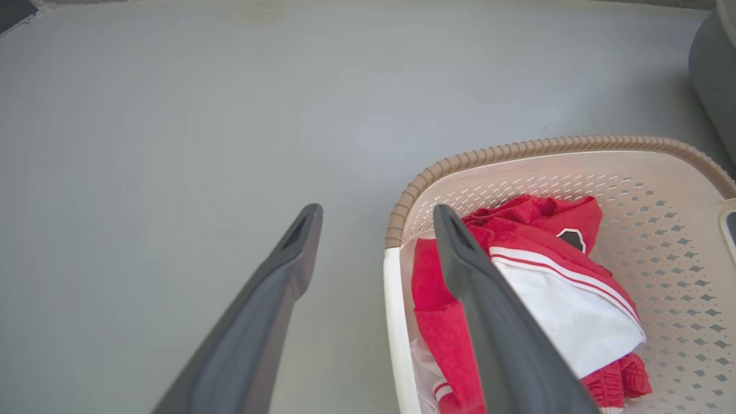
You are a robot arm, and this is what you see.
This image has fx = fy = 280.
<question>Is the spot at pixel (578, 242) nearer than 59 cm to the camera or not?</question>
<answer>yes</answer>
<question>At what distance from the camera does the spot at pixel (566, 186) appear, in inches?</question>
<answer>Estimated at 11.0 in.</answer>
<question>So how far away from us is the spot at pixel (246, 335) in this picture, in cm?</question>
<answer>Somewhere near 6.3 cm.</answer>
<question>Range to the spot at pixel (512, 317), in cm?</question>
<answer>The spot at pixel (512, 317) sits about 6.3 cm away.</answer>
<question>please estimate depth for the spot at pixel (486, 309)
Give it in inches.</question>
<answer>About 2.7 in.</answer>
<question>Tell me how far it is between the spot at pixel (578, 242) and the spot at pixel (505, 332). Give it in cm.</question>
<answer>approx 28.2 cm</answer>
